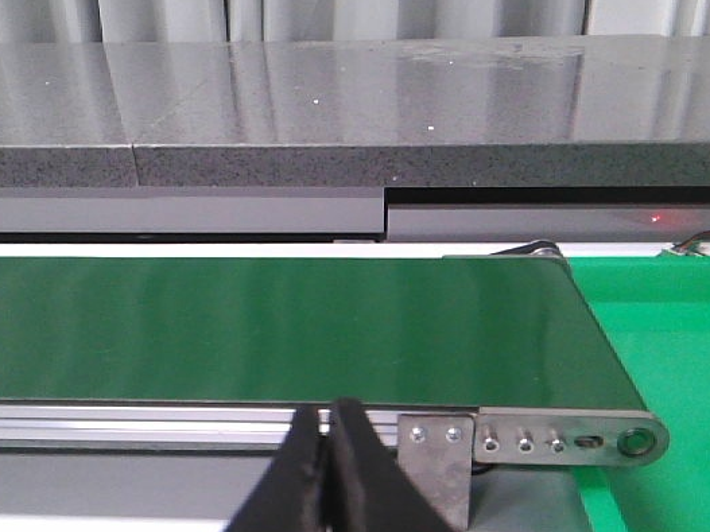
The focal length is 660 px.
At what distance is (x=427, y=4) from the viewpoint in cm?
114.0

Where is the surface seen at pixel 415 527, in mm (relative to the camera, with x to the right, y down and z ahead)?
(7, 30, 75)

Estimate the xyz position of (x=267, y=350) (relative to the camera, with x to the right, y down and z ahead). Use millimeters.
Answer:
(-45, 43, 336)

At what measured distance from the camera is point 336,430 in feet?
0.330

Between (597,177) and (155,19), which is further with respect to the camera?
(155,19)

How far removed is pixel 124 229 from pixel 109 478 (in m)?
0.316

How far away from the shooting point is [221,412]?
0.298 m

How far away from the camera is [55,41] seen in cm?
117.2

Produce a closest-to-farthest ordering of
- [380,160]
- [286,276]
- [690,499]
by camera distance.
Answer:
[690,499], [286,276], [380,160]

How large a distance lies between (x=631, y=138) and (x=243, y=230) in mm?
345

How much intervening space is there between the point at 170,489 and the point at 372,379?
128 mm

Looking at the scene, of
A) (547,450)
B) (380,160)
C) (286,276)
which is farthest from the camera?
(380,160)

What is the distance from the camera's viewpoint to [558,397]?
30.0 centimetres

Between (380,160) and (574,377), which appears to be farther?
(380,160)

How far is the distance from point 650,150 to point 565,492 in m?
0.328

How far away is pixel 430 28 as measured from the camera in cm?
116.3

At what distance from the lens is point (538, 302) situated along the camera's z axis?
37.7 cm

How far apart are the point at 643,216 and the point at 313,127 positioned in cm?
30.7

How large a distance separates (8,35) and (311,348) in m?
1.085

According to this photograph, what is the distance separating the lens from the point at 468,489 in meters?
0.311

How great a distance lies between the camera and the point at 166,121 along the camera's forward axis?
0.643 meters

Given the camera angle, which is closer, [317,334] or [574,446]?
[574,446]

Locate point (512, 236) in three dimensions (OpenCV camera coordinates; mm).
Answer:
(145, -27, 620)
